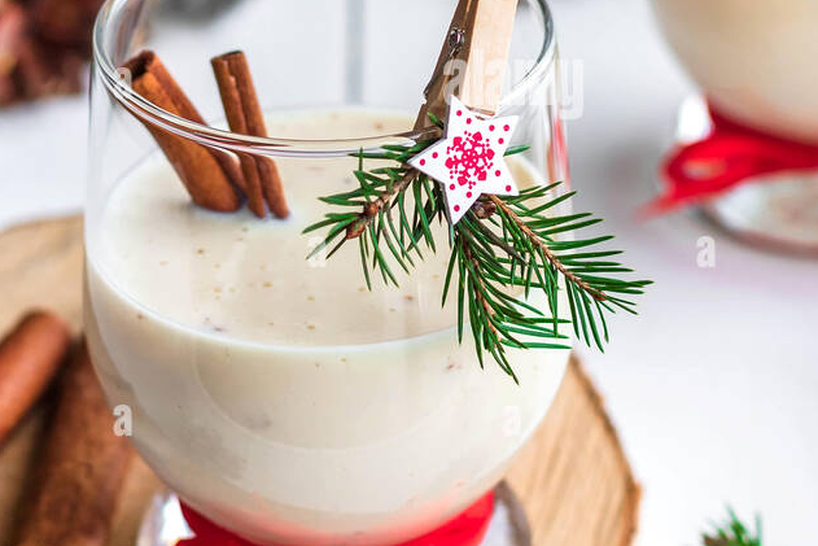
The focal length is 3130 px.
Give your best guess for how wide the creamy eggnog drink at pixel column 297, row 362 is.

7.8 centimetres.

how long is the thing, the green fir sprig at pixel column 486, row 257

5.2 centimetres.

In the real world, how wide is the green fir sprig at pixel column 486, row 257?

3.1 centimetres.

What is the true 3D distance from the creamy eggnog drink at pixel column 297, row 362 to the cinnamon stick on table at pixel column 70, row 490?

8.9 centimetres.

